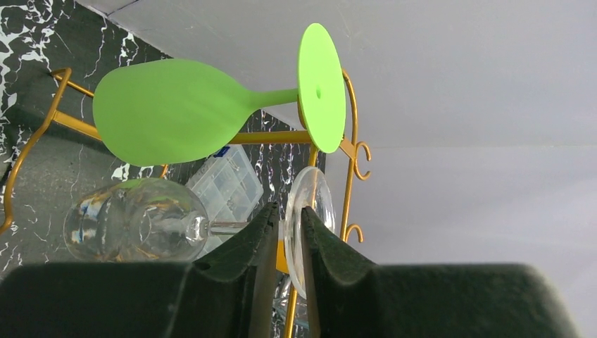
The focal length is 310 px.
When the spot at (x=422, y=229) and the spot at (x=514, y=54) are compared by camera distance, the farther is the spot at (x=422, y=229).
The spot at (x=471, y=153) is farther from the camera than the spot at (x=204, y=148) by 64.5 cm.
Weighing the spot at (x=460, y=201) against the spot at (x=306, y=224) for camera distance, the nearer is the spot at (x=306, y=224).
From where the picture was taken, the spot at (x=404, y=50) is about 44.4 cm away.
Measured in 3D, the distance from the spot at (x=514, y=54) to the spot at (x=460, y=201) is 51.4 cm.
